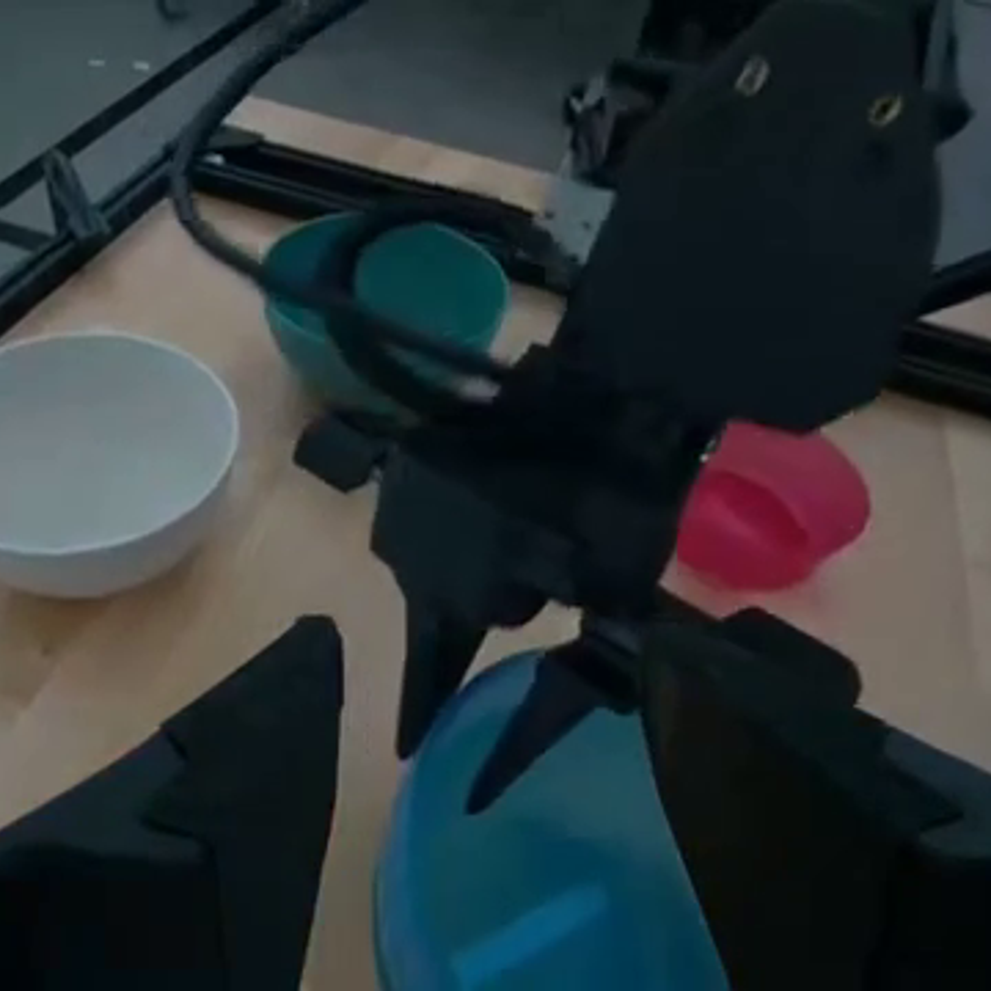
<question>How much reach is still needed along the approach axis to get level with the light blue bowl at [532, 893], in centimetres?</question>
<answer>16.7 centimetres</answer>
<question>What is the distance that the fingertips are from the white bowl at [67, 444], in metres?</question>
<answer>0.415 metres</answer>
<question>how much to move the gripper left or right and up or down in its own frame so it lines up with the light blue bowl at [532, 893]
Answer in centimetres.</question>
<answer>3.2 centimetres to the right, 19.6 centimetres down</answer>
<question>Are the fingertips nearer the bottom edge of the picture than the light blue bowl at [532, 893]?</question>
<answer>no</answer>
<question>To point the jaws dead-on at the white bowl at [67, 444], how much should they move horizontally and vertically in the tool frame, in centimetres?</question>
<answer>19.8 centimetres to the left, 7.6 centimetres down</answer>
